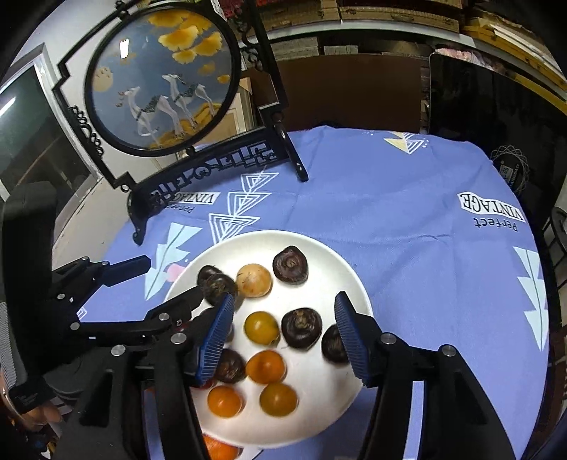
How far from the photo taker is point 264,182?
1.352 ft

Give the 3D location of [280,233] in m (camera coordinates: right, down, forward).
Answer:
(-0.005, -0.009, 0.273)

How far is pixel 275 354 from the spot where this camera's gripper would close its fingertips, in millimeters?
95

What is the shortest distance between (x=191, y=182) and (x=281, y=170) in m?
0.191

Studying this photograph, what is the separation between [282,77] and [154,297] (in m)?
1.034

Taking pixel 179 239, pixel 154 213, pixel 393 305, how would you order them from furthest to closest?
1. pixel 154 213
2. pixel 179 239
3. pixel 393 305

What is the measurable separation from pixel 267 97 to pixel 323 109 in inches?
11.33

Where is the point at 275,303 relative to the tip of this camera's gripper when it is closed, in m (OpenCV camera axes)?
(-0.012, 0.037, 0.121)

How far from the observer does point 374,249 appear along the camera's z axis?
266mm

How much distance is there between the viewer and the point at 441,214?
261 mm

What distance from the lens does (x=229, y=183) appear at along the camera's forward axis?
44.1cm

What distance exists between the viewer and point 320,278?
0.249 meters

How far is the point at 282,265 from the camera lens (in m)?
0.253

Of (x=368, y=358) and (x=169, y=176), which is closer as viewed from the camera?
(x=368, y=358)

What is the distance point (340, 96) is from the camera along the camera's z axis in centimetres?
81.8

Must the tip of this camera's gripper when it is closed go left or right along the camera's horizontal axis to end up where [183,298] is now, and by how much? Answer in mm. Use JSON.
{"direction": "left", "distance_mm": 73}

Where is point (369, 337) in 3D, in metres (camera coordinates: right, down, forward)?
(0.036, 0.041, 0.081)

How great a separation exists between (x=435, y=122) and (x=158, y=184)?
41.36 inches

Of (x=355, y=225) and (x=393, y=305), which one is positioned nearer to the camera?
(x=393, y=305)

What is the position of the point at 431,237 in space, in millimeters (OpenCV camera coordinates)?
(197, -4, 246)

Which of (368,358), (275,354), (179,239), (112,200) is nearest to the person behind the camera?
(368,358)

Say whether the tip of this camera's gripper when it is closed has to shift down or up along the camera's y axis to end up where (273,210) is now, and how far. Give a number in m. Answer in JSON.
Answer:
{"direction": "up", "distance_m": 0.087}

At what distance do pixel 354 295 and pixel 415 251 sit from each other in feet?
0.364

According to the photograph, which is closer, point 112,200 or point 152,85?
point 152,85

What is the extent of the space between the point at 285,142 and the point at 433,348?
38.4 cm

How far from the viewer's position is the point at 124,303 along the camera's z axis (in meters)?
0.313

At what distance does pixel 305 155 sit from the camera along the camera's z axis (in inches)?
17.06
